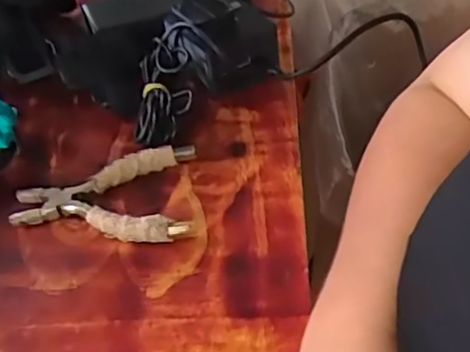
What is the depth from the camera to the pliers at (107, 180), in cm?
42.3
